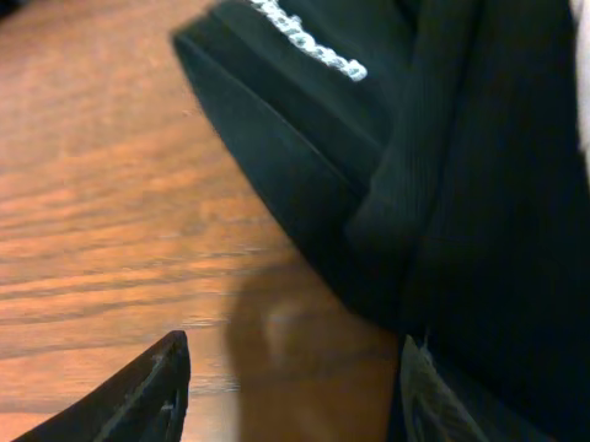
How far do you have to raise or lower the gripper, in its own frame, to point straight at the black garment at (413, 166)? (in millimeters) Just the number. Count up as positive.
40
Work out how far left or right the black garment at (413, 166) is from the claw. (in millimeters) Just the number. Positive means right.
31
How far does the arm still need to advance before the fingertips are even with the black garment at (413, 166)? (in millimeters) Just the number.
30
